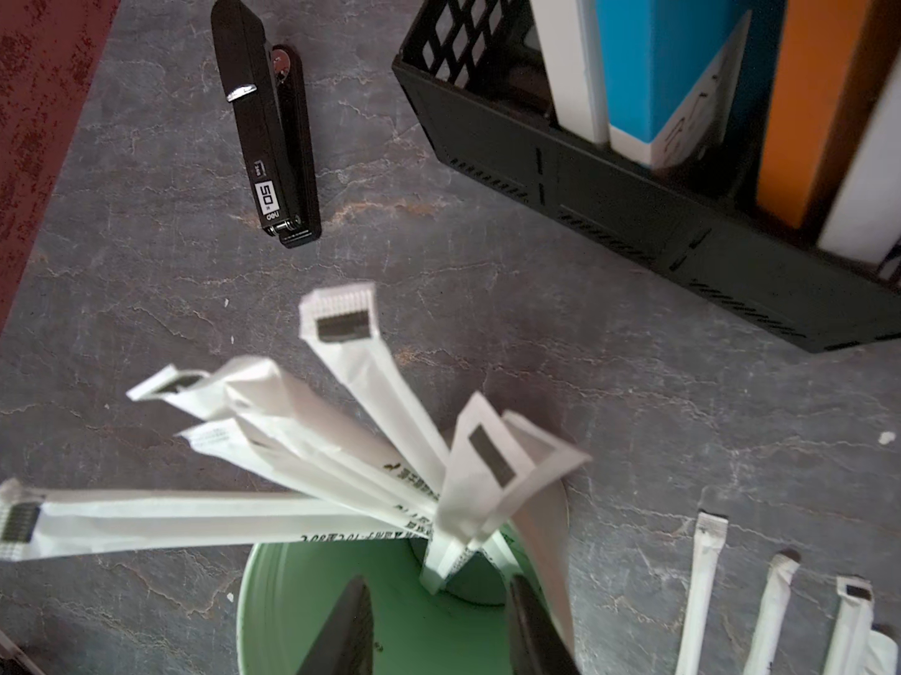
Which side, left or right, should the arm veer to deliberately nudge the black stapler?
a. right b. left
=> b. left
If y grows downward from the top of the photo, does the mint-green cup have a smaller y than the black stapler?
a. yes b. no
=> b. no
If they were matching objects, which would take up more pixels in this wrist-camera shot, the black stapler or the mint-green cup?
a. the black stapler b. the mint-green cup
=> b. the mint-green cup
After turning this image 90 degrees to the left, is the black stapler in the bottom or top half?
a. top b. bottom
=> b. bottom
